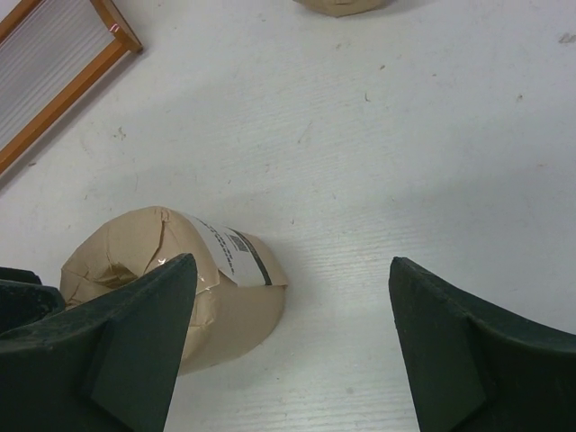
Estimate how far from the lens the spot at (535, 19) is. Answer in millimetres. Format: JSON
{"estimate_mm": 280}
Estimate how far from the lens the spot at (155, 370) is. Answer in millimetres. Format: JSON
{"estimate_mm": 108}
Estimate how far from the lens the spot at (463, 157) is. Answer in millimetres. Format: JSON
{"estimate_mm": 278}
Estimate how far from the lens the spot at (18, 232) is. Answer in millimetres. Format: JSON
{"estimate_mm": 432}
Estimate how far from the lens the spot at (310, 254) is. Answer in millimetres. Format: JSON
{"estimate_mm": 304}
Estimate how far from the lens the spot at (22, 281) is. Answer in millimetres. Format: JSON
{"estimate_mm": 260}
